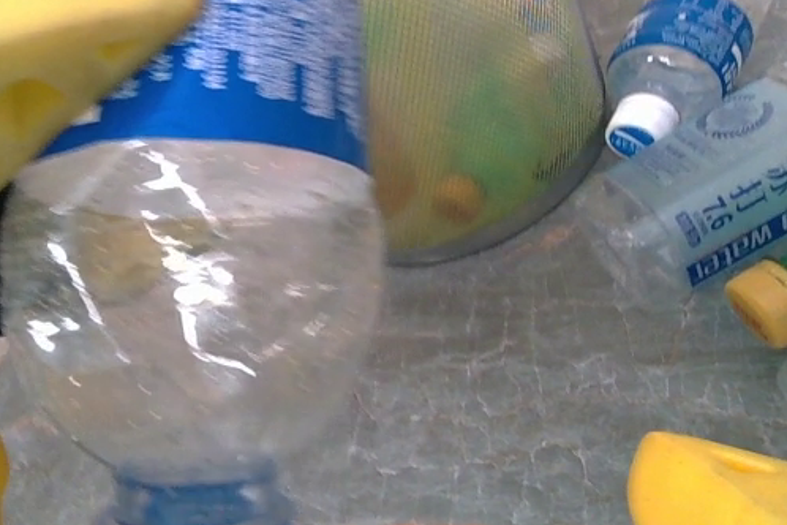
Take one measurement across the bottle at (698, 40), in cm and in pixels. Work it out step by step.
Real size ≈ 5.9 cm
Edge pixels: (642, 9), (741, 64)
Apparent size = √((741 - 642)² + (64 - 9)²) = 113 px
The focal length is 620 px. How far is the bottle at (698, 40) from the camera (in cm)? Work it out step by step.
Distance = focal length · real size / apparent size = 620 · 5.9 / 113 = 32.4 cm
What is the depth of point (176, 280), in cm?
8.3
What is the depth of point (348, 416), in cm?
35.2
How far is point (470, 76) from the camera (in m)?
0.304
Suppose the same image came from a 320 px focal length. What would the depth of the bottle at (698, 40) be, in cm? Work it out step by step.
Distance = focal length · real size / apparent size = 320 · 5.9 / 113 = 16.7 cm
